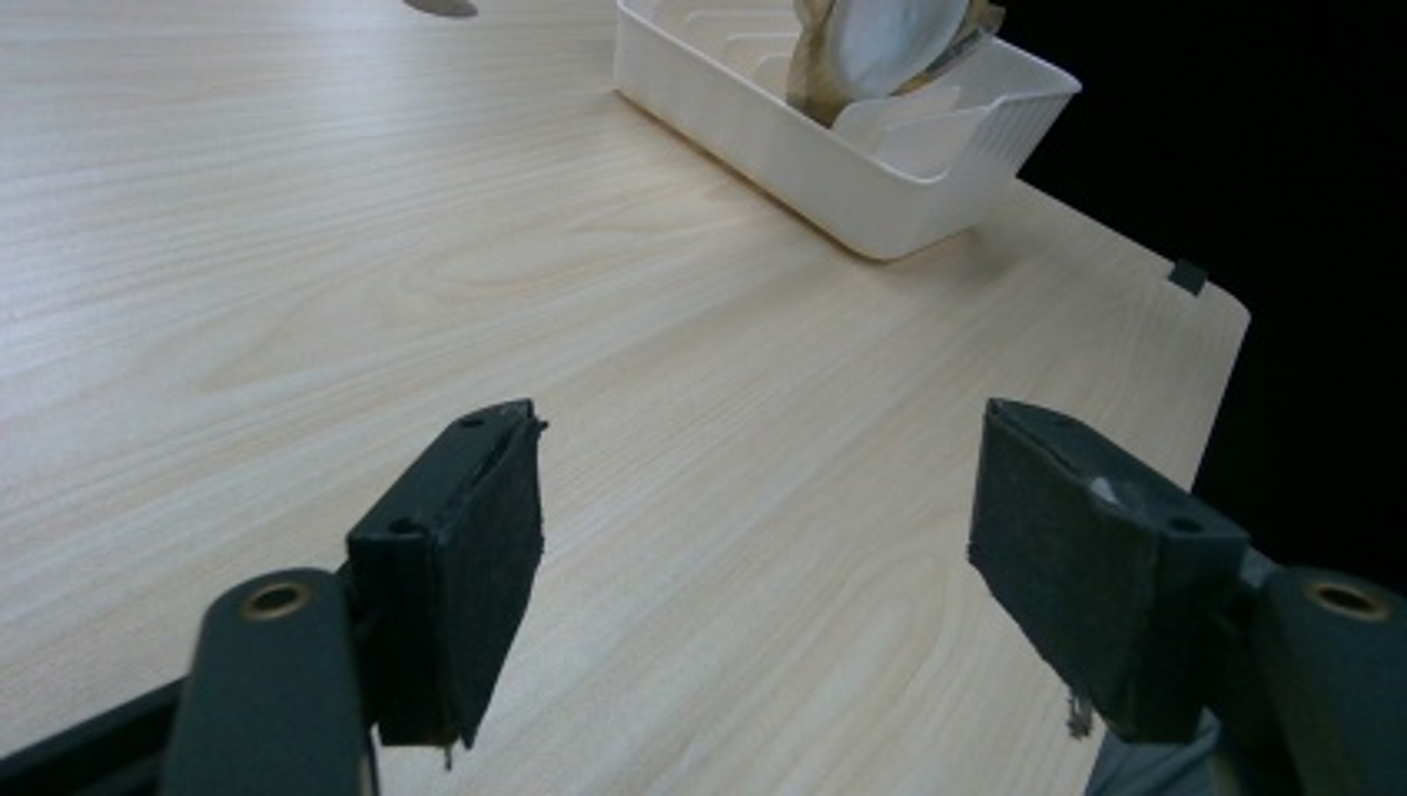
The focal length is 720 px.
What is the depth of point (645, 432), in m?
0.238
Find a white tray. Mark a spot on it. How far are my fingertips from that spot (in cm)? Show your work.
Where the fingertips would meet: pixel (764, 446), depth ≈ 11.4 cm
White tray: pixel (897, 177), depth ≈ 32.3 cm
Forward = object depth - fingertip depth = 32.3 - 11.4 = 20.9 cm
Right of the fingertips ≈ 7.8 cm
Down from the fingertips ≈ -10.7 cm
Total distance = √(forward² + right² + down²) = √(20.9² + 7.8² + (-10.7)²) = 24.7 cm
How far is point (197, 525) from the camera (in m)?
0.174
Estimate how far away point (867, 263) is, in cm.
36.6
